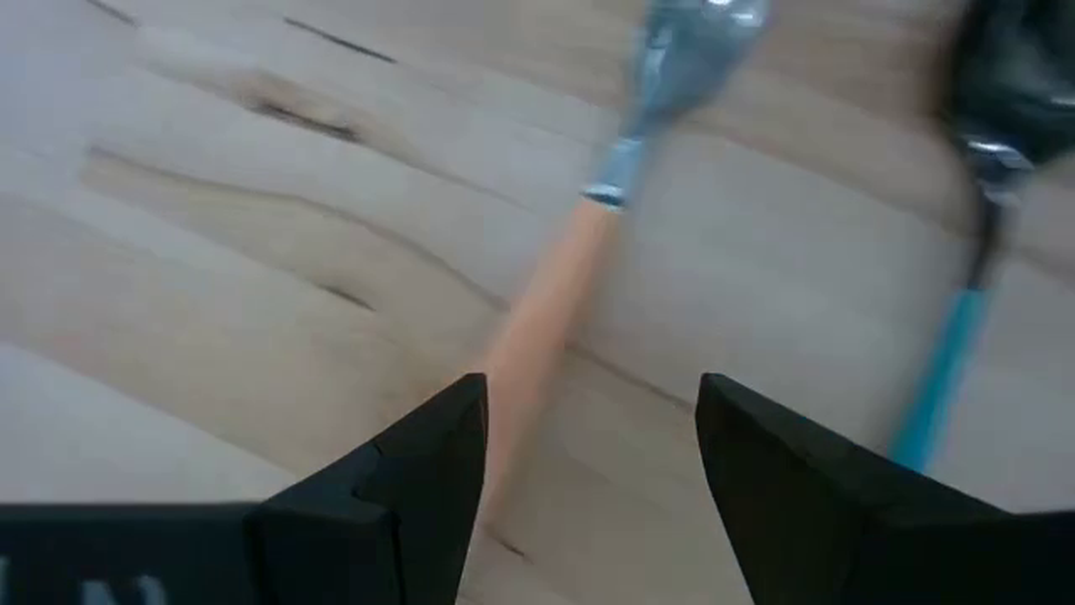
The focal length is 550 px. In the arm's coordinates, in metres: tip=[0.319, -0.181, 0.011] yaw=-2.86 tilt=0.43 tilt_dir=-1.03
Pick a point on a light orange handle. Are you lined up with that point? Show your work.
Light orange handle: at (555, 286)
Going straight down, the gripper lands at: (598, 391)
Offset right in the picture ≈ -0.010 m
Offset up in the picture ≈ 0.025 m
Picture right, in the arm's axes = (cos(yaw), sin(yaw)) = (cos(-2.86), sin(-2.86)) = (-0.961, -0.278)
Picture up, in the arm's axes = (-sin(yaw), cos(yaw)) = (0.278, -0.961)
Move = offset right × picture right + offset up × picture up = -0.010 × (-0.961, -0.278) + 0.025 × (0.278, -0.961) = (0.017, -0.021) m
New position = tip + move = (0.319, -0.181) + (0.017, -0.021) = (0.336, -0.202) m
Length of the move = √(0.017² + (-0.021)²) = 0.027 m
Lined up (within 0.02 m)? 0.027 ≥ 0.02, so no
